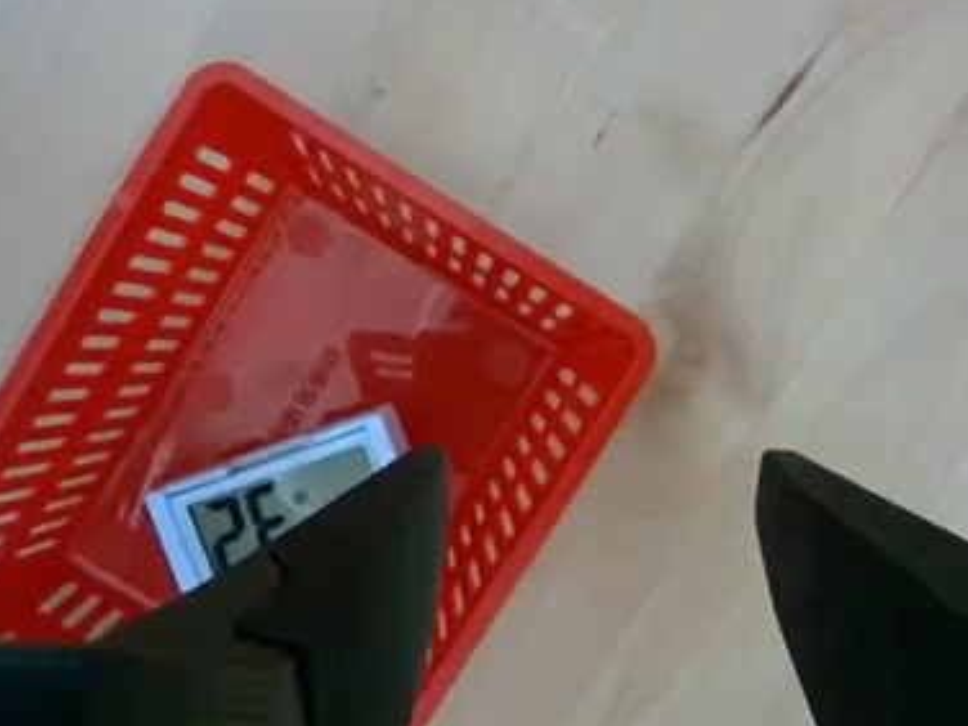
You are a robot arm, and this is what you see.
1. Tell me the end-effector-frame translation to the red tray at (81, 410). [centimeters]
left 11.5 / down 2.8 / forward 8.2
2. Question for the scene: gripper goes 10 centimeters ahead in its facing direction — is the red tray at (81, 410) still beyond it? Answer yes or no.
No
